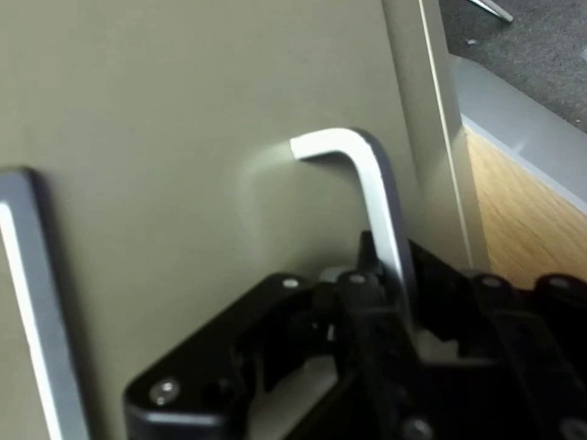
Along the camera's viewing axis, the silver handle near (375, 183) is 15.1cm out.
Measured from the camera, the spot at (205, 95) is 15.3cm away.
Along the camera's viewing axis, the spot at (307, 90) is 19.2cm out.
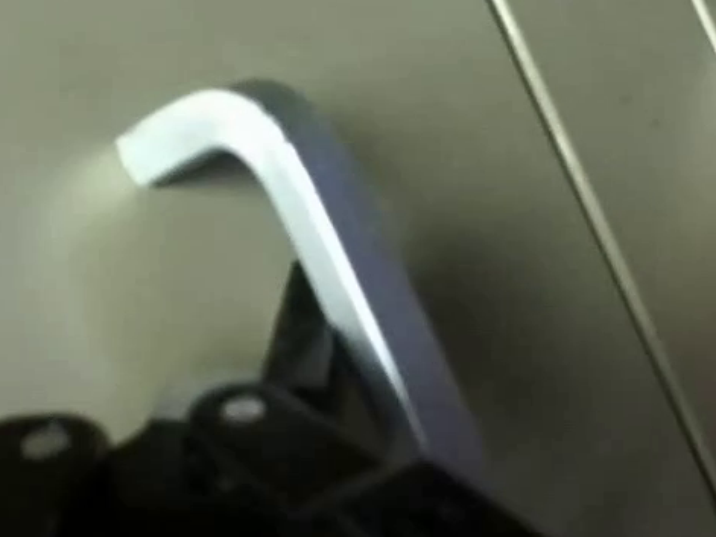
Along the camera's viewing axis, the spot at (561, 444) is 20.9cm out.
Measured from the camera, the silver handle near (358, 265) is 13.7cm away.
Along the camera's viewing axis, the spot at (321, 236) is 13.8cm out.
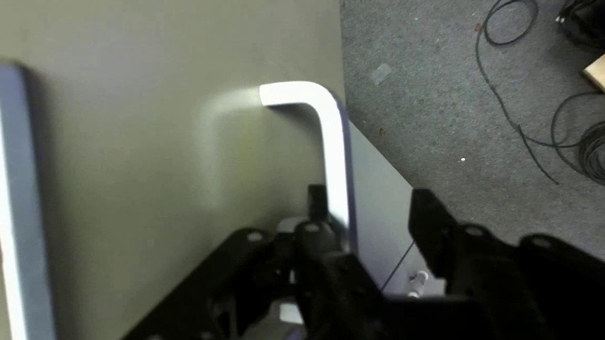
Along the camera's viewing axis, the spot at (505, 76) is 109.3cm out.
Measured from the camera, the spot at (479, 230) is 12.8cm away.
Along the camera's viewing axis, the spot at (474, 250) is 11.3cm out.
